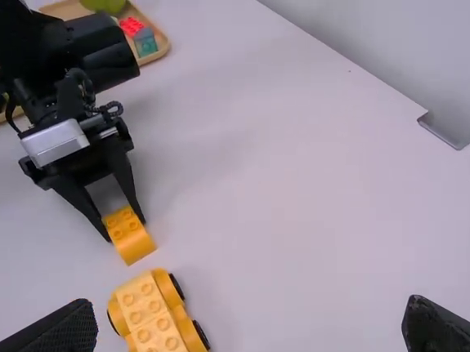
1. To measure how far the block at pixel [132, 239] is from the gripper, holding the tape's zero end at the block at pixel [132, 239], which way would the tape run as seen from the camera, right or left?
right
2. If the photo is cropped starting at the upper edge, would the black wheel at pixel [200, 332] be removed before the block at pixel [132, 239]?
no
